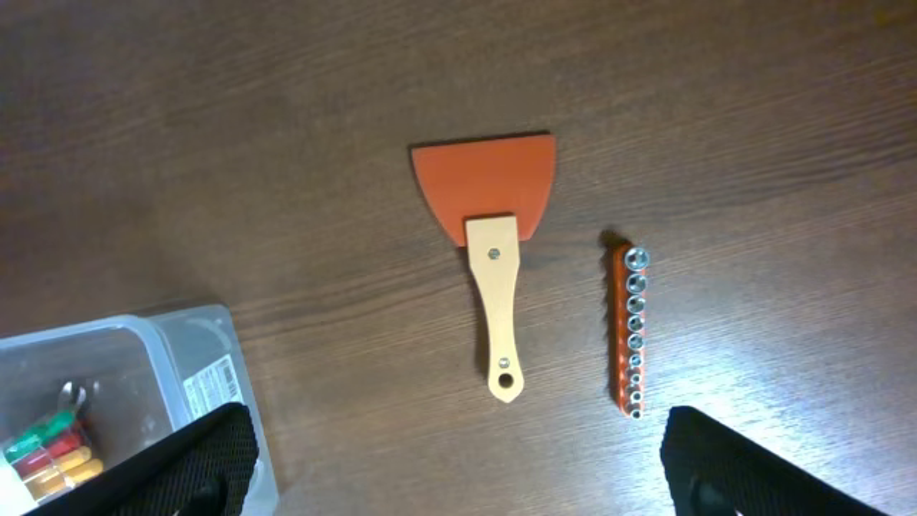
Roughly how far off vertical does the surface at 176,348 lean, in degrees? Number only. 9
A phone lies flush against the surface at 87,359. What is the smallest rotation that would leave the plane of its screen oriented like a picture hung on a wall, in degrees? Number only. 90
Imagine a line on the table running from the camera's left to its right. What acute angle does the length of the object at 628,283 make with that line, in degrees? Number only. 89
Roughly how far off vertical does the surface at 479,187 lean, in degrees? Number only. 85
